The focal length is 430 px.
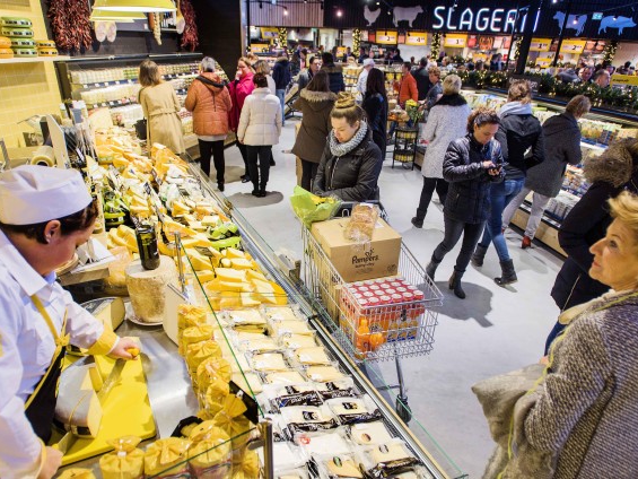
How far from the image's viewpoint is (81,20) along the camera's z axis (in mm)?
6158

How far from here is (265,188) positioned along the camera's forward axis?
705cm

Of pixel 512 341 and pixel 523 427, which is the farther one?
pixel 512 341

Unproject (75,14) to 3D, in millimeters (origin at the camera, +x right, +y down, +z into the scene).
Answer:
(-3345, -3095, 6030)

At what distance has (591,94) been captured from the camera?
5.56 m

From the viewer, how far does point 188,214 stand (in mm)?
3145

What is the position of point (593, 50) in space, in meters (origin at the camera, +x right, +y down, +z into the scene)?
(11.75, -8.09, 18.16)

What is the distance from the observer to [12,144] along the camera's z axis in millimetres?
5548

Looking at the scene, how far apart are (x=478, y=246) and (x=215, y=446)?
168 inches

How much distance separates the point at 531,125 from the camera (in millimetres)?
4409

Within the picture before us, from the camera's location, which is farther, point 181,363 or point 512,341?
point 512,341

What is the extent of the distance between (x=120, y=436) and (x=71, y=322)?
45 cm

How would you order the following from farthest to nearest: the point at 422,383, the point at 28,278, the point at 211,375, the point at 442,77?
the point at 442,77 → the point at 422,383 → the point at 211,375 → the point at 28,278

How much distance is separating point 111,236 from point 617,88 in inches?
236

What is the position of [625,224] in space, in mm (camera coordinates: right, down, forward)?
(926, -46, 1281)

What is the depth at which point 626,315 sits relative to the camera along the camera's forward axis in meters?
1.17

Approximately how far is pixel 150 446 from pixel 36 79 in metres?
5.98

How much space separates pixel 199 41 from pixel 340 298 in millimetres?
9664

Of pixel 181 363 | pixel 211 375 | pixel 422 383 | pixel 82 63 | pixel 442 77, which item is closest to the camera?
pixel 211 375

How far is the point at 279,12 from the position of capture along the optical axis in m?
19.6

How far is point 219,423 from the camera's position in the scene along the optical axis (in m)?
1.38

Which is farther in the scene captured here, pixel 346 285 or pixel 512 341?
pixel 512 341

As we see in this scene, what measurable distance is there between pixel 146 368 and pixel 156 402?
217 millimetres
